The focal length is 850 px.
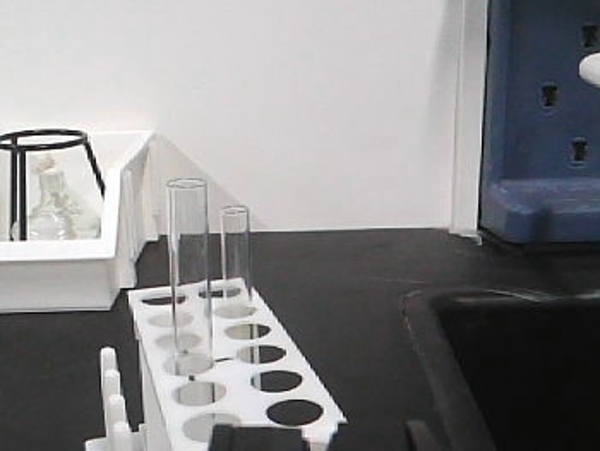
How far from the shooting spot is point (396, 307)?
69.2 cm

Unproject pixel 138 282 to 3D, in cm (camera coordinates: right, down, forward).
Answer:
(-14.5, 5.1, 76.1)

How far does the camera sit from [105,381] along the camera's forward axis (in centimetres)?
43.3

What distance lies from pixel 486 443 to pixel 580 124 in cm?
45.6

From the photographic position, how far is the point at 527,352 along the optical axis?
704 millimetres

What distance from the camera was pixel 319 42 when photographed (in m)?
0.848

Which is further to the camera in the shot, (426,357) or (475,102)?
(475,102)

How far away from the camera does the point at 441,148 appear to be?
88.0 cm

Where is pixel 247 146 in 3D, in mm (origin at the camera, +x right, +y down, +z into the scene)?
(-54, -81, 876)

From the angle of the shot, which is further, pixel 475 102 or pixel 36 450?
pixel 475 102

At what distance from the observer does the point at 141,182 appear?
815 mm

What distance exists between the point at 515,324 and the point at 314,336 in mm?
176

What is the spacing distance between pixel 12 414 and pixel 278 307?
0.778 feet

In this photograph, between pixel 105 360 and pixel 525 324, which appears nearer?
pixel 105 360

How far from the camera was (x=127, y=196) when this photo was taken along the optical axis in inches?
28.71

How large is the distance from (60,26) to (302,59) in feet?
0.774

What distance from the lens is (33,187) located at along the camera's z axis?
0.752 metres

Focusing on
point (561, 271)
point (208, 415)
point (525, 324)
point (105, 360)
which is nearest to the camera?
point (208, 415)

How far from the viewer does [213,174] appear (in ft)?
2.897

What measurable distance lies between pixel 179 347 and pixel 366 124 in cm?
52.0

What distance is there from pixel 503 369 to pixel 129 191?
13.92 inches

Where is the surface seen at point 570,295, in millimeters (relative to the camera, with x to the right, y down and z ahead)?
(225, 59, 705)

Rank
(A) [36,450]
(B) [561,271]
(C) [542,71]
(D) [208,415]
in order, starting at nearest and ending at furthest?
1. (D) [208,415]
2. (A) [36,450]
3. (B) [561,271]
4. (C) [542,71]
